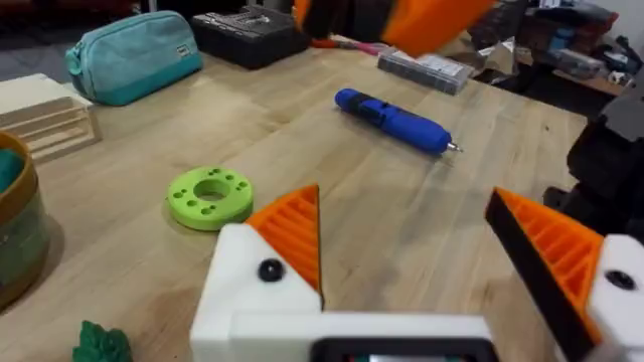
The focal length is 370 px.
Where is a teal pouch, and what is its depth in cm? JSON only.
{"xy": [135, 55], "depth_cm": 54.5}
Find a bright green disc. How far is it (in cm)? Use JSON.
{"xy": [211, 191], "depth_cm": 41.3}
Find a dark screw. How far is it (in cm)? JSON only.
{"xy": [272, 270], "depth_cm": 14.6}
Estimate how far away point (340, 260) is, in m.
0.37
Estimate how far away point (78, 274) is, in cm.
31.2
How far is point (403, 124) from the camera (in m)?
0.56
